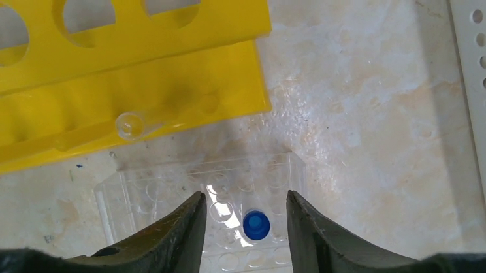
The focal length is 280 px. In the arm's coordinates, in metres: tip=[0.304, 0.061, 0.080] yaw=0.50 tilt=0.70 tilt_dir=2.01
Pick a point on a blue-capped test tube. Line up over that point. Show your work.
Blue-capped test tube: at (257, 225)
Going straight down, the gripper lands at: (247, 197)
Gap right in the image: about 0.003 m
Gap up in the image: about -0.007 m
Image right, in the arm's axes = (cos(yaw), sin(yaw)) = (cos(0.50), sin(0.50)) = (0.878, 0.479)
Image up, in the arm's axes = (-sin(yaw), cos(yaw)) = (-0.479, 0.878)
Move = gap right * image right + gap up * image up = 0.003 * (0.878, 0.479) + (-0.007) * (-0.479, 0.878) = (0.006, -0.005) m
New position = tip + move = (0.304, 0.061) + (0.006, -0.005) = (0.310, 0.056) m
Length of the move = sqrt(0.006^2 + (-0.005)^2) = 0.008 m
Lined up already (within 0.02 m)? 0.008 < 0.02, so yes
